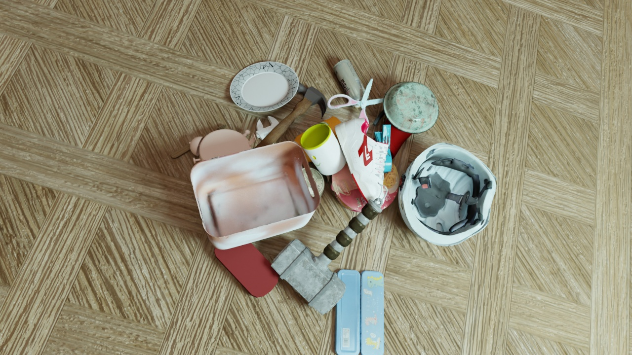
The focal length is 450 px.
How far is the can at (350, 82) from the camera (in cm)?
130.1
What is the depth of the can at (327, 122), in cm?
121.3
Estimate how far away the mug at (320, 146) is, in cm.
112.7
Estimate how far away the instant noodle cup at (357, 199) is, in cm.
119.7
